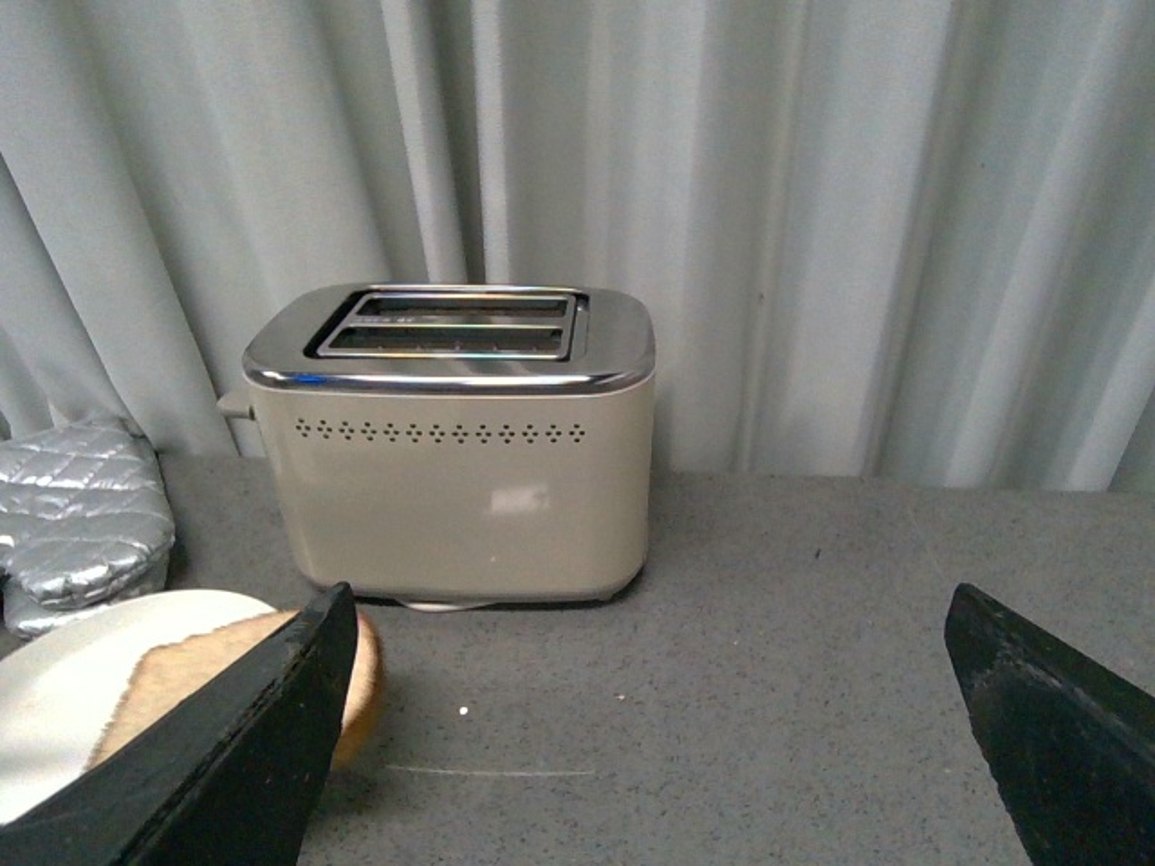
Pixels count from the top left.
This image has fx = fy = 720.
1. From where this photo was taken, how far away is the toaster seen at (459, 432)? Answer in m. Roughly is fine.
Estimated at 0.41 meters.
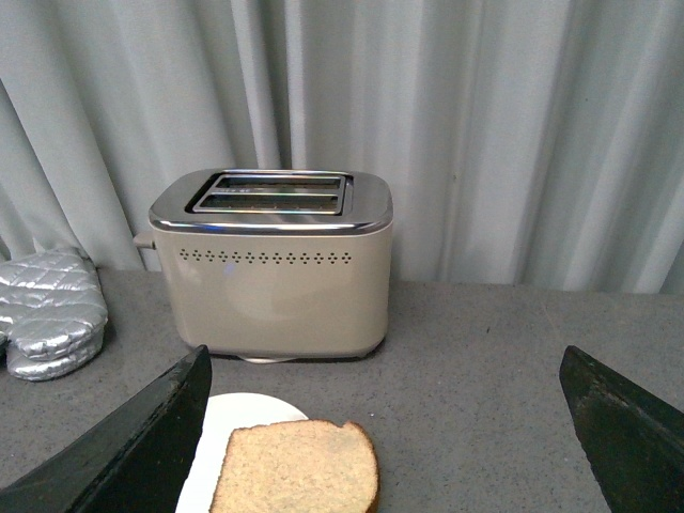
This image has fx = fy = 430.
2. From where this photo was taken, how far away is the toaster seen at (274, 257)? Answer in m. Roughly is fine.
Estimated at 0.42 meters.
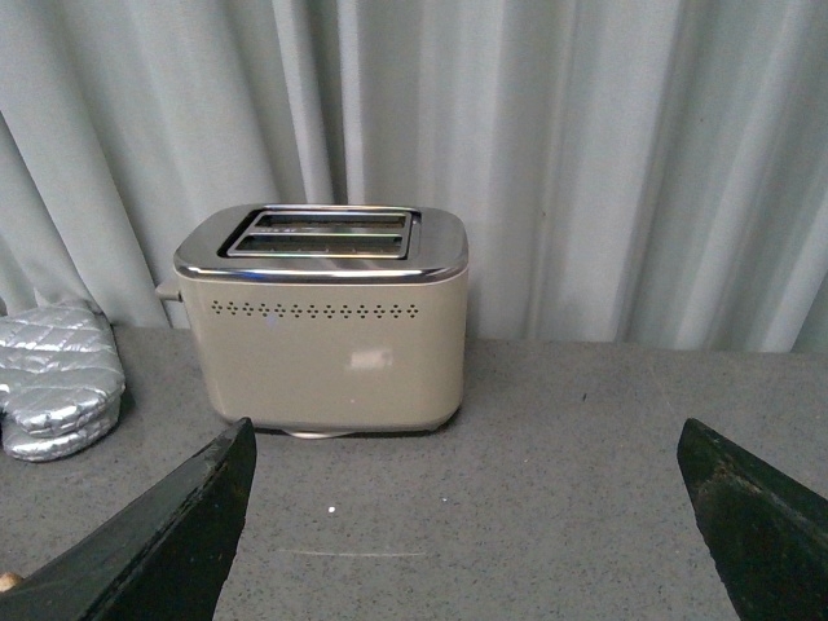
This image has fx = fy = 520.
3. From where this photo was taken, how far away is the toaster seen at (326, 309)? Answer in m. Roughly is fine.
Estimated at 0.41 meters.
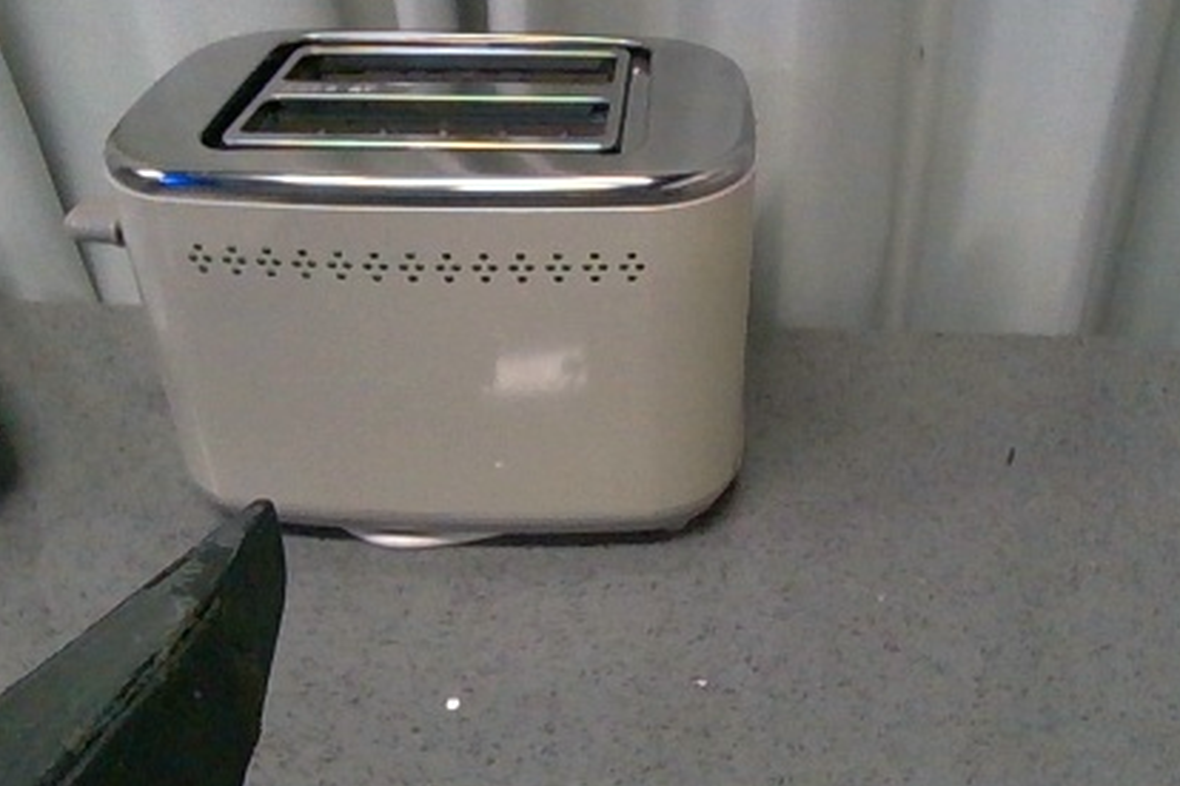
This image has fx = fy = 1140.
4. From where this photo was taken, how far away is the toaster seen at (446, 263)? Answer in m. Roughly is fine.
Estimated at 0.41 meters.
